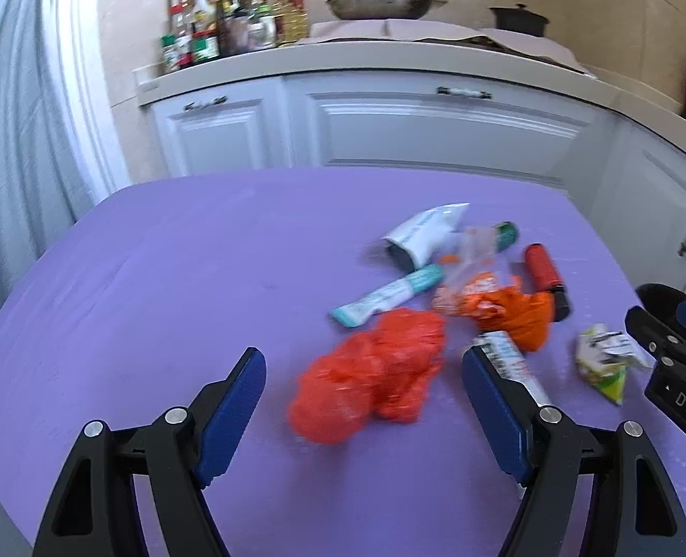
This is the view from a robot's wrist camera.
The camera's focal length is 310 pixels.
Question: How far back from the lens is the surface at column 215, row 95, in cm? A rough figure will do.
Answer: 60 centimetres

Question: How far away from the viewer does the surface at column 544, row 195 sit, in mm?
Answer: 342 millimetres

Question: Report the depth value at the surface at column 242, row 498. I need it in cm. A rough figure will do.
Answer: 13 centimetres

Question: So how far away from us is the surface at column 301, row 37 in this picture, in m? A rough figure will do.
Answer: 0.74 metres

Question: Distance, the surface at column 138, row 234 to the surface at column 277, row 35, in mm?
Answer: 769 millimetres

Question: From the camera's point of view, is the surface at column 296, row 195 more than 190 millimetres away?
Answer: yes

